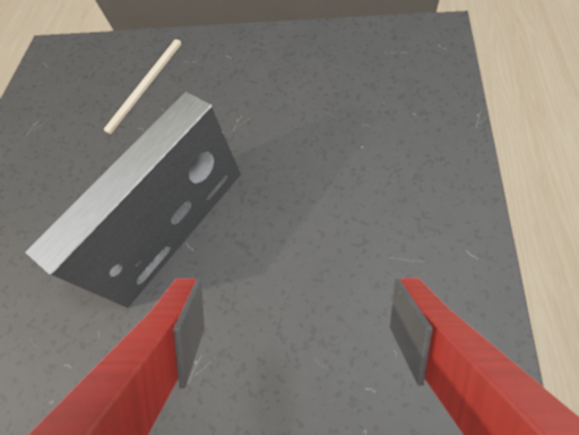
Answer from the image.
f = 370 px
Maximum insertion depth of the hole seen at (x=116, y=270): 0.4 centimetres
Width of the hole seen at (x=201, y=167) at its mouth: 3.1 centimetres
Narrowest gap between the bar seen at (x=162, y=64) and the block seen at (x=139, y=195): 14.8 centimetres
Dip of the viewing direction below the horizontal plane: 63 deg
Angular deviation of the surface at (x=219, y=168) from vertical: 0 deg
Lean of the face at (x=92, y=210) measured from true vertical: 90 deg
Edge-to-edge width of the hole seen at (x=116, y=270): 1.2 centimetres
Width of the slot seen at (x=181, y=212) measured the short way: 1.4 centimetres
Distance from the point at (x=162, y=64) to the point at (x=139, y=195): 27.9 centimetres
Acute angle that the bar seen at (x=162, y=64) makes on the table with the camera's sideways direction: 65 deg
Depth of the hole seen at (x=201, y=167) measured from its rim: 0.6 centimetres
